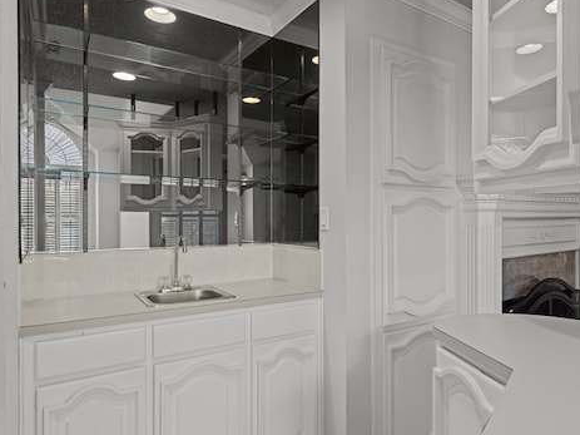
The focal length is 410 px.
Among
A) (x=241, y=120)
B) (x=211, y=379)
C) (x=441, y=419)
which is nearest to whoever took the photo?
(x=441, y=419)

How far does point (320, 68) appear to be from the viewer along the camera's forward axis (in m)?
2.18

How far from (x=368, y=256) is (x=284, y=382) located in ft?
2.45

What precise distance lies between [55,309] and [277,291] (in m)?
0.99

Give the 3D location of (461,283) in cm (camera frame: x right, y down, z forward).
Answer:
(103, 40, 239)

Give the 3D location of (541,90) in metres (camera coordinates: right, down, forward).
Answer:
(0.71, -0.36, 1.14)

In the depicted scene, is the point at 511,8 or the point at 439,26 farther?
the point at 439,26

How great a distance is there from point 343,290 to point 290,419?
69 centimetres

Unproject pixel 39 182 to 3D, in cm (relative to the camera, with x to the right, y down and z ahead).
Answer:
(-116, -16, 200)

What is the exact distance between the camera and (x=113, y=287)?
2.19 metres

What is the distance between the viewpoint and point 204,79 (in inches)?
99.2

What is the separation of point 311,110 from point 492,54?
109 cm

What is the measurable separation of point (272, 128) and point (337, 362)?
4.80ft

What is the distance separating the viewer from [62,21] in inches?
83.3

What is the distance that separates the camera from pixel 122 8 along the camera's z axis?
2.25m

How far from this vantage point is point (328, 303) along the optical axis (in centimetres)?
209

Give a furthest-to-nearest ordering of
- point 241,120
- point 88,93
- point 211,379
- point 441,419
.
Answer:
point 241,120
point 88,93
point 211,379
point 441,419

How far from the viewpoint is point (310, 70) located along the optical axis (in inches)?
90.5

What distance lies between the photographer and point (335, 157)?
2050 millimetres

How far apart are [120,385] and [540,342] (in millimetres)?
1495

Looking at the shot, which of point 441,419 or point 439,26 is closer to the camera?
point 441,419

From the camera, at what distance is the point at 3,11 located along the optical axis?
3.51 feet

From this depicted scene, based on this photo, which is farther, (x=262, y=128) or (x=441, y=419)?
(x=262, y=128)
